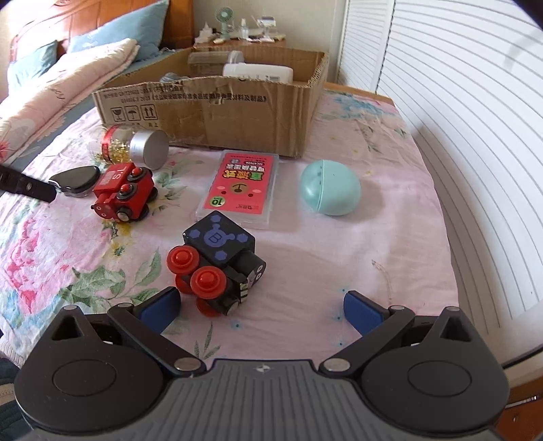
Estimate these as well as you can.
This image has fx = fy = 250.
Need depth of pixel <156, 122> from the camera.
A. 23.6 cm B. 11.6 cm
A.

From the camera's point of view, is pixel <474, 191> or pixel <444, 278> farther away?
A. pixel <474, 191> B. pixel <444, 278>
A.

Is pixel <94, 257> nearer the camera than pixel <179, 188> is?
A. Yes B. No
A.

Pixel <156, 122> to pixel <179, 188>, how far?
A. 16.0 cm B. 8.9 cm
B.

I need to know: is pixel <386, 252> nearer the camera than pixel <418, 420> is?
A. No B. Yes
A.

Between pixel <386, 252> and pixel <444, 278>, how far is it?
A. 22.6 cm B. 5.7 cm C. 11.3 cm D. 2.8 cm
B.

